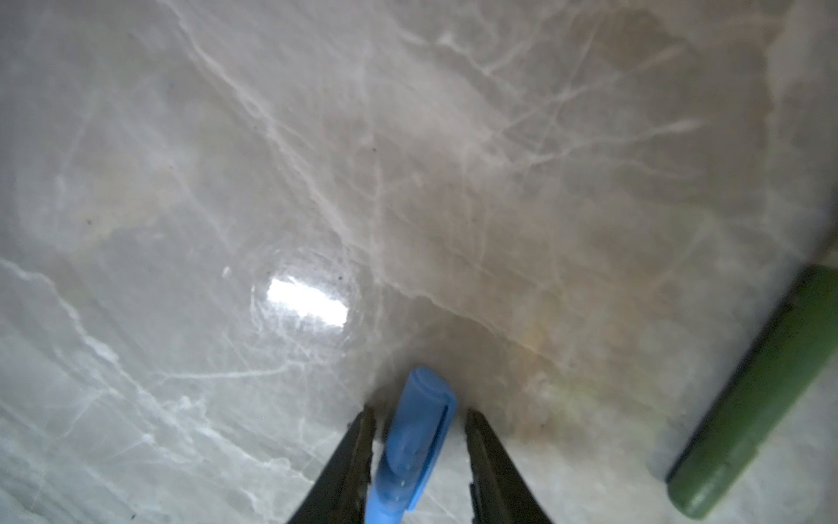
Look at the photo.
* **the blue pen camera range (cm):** 8.5
